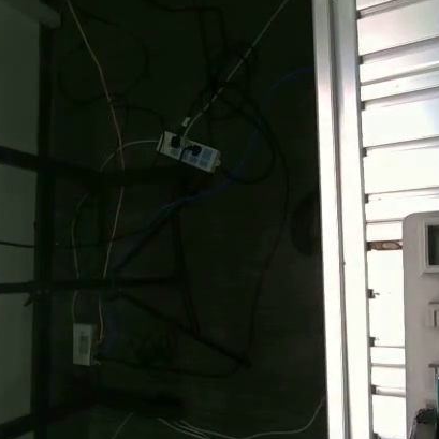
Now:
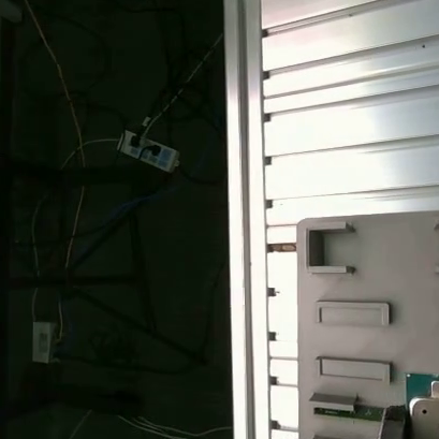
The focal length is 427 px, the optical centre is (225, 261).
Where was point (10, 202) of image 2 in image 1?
[50, 205]
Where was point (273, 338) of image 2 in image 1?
[372, 344]
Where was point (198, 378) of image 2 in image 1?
[241, 382]
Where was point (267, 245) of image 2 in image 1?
[366, 243]
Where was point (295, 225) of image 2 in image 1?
[400, 221]
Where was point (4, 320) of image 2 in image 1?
[45, 322]
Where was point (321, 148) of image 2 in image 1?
[428, 137]
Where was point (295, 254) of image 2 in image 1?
[400, 253]
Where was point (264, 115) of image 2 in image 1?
[360, 103]
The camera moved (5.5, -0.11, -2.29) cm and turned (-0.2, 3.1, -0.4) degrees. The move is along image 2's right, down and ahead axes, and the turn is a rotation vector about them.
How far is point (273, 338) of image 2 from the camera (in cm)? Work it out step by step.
In image 1: (372, 344)
Lens distortion: small
Without the rotation = (372, 344) rotated by (0.2, -3.1, 0.4) degrees = (346, 342)
Disparity in x = 346 - 273 = 73 px
Pixels from centre = 346 - 225 = 121 px
Depth = (focal length * move right - pixels from centre * move ahead) / disparity = (427 * 5.5 - 121 * (-2.29)) / 73 = (2348.5 - (-277.09)) / 73 = 2625.59 / 73 = 36.0 cm
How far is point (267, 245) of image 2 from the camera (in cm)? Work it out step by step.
In image 1: (366, 243)
Lens distortion: small
Without the rotation = (366, 243) rotated by (0.2, -3.1, 0.4) degrees = (341, 243)
Disparity in x = 341 - 267 = 74 px
Pixels from centre = 341 - 225 = 116 px
Depth = (focal length * move right - pixels from centre * move ahead) / disparity = (427 * 5.5 - 116 * (-2.29)) / 74 = (2348.5 - (-265.64)) / 74 = 2614.14 / 74 = 35.3 cm
